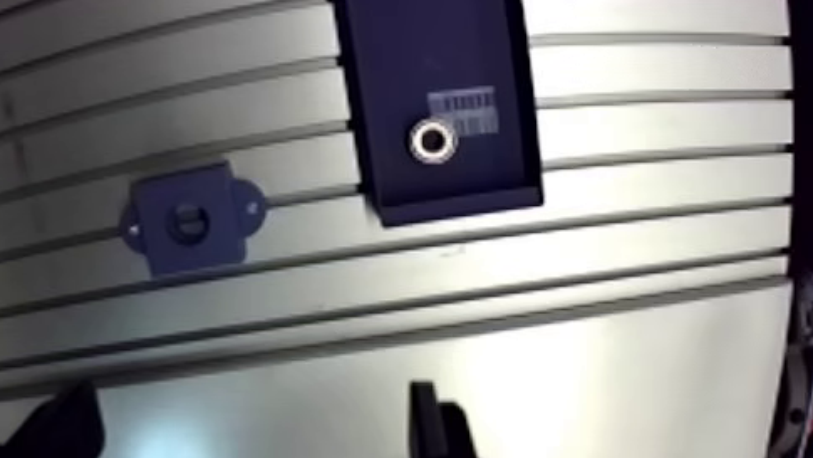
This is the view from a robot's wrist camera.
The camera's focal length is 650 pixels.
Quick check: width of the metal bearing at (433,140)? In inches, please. approx. 1.4 in
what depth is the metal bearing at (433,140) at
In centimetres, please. approx. 46.7 cm
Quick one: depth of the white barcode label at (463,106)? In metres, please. approx. 0.459 m
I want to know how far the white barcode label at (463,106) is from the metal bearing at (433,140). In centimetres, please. approx. 3.5 cm
